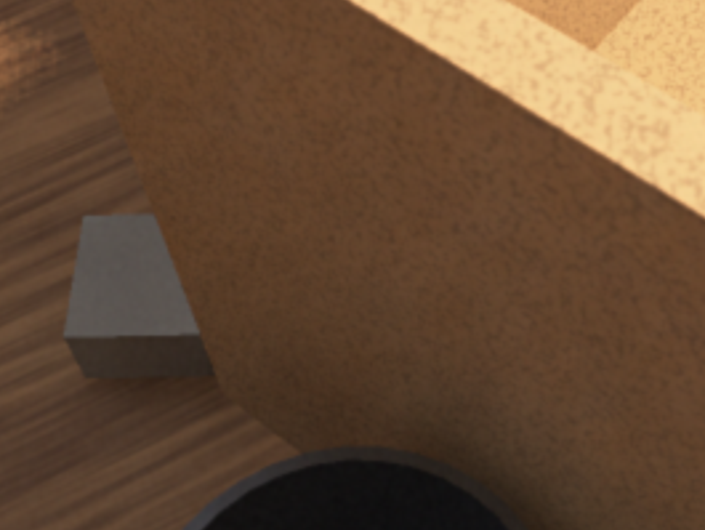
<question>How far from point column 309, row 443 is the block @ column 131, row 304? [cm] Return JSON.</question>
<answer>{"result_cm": 6.0}</answer>
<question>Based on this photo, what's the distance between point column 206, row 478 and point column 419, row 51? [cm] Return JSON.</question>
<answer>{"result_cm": 23.1}</answer>
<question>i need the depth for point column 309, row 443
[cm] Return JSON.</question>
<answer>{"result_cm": 42.2}</answer>
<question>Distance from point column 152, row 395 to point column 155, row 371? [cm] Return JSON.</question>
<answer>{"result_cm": 0.6}</answer>
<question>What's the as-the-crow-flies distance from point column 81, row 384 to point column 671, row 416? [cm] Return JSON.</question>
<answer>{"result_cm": 23.2}</answer>
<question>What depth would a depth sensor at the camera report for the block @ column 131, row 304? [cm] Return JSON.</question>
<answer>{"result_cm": 43.6}</answer>
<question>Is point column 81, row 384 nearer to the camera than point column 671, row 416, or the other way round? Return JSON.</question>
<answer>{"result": "point column 671, row 416"}</answer>
